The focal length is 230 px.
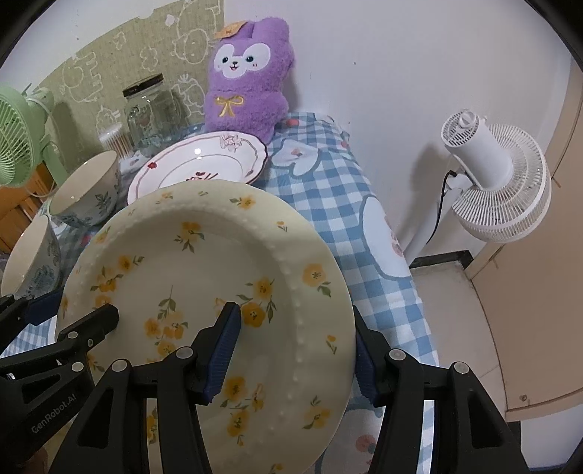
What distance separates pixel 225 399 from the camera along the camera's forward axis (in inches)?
3.68

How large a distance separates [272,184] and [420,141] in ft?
1.442

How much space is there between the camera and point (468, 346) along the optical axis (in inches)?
29.36

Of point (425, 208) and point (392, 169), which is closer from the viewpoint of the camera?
point (392, 169)

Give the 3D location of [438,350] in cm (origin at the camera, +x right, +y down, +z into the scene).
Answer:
(65.4, 48.6, 76.7)

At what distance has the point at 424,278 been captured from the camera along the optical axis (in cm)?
98.2

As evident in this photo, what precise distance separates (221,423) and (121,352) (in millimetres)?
85

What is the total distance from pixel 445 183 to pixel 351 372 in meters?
0.458

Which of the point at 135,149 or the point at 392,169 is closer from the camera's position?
the point at 135,149

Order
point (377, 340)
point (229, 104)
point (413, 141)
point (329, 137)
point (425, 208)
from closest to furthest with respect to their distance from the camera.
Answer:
point (377, 340) → point (229, 104) → point (329, 137) → point (413, 141) → point (425, 208)

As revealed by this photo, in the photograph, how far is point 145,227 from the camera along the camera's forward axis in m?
0.140

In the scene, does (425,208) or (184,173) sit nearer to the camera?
(184,173)

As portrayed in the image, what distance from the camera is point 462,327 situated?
80.8cm

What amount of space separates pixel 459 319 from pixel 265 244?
1.157 metres

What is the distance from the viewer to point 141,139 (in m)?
0.292

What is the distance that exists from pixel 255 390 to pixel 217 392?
32 millimetres

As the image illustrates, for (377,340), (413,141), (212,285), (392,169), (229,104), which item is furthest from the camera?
(392,169)

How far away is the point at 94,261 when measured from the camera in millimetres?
122

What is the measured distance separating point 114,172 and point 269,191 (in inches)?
7.79

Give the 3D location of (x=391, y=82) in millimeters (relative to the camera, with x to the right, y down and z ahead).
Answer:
(202, -318, 357)

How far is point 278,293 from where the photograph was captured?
11.1 centimetres

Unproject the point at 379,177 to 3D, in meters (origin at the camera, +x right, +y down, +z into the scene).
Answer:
(0.227, -0.158, 0.552)

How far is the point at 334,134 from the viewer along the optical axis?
1.119ft
